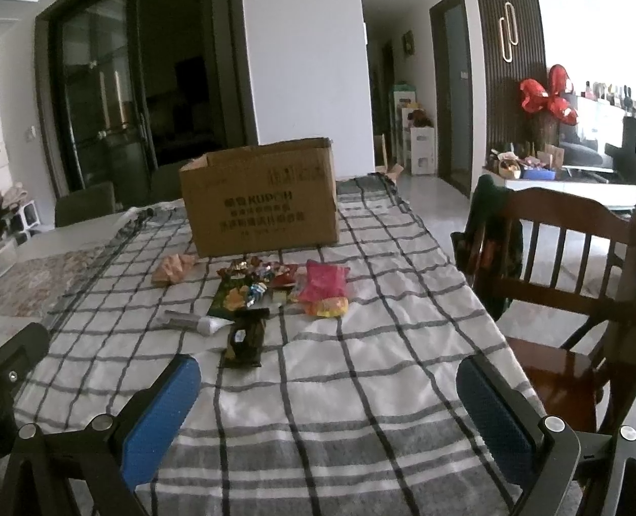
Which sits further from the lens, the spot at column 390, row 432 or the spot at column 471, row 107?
spot at column 471, row 107

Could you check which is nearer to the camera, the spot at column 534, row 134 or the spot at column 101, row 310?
spot at column 101, row 310

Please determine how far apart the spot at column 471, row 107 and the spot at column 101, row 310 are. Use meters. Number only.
2.93

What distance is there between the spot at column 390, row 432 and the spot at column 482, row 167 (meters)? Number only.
2.64

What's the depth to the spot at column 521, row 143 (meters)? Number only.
2.13

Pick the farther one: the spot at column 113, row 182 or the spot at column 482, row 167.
spot at column 482, row 167

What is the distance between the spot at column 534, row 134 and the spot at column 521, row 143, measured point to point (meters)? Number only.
0.16

